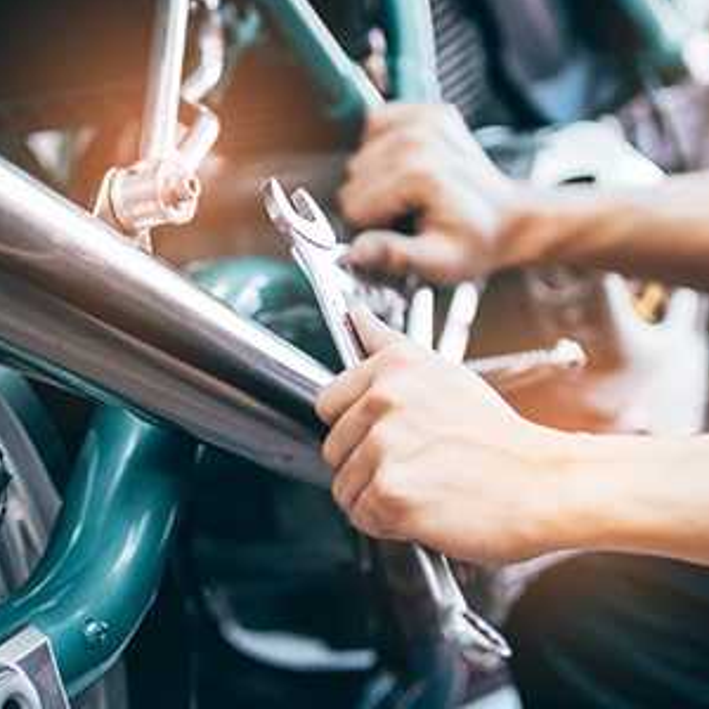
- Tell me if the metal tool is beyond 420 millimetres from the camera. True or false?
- True.
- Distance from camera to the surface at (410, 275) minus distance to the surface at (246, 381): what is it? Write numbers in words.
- Two hundred sixty-five millimetres.
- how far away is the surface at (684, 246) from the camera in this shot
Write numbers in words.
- One thousand three hundred twelve millimetres.
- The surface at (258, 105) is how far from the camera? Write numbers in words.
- One thousand four hundred six millimetres.
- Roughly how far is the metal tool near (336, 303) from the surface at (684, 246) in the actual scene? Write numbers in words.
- Four hundred thirteen millimetres.
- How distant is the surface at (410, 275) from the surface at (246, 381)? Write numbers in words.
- Two hundred eighty-two millimetres.
